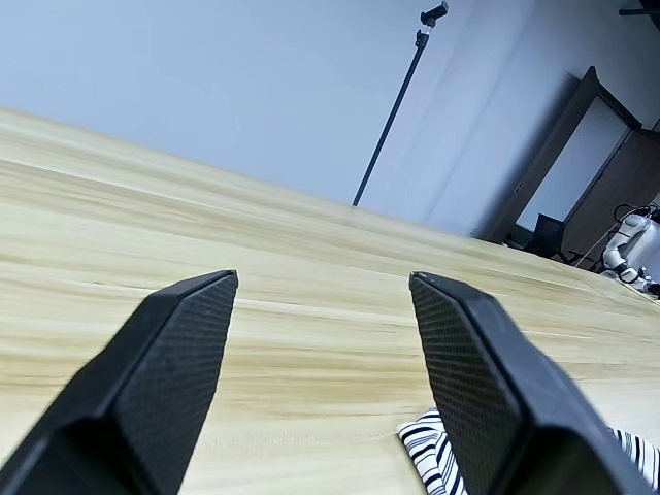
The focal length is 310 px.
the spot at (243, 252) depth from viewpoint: 17 inches
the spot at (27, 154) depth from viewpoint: 17 inches
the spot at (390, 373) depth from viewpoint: 13 inches
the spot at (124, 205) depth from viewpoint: 17 inches
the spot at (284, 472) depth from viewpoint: 8 inches
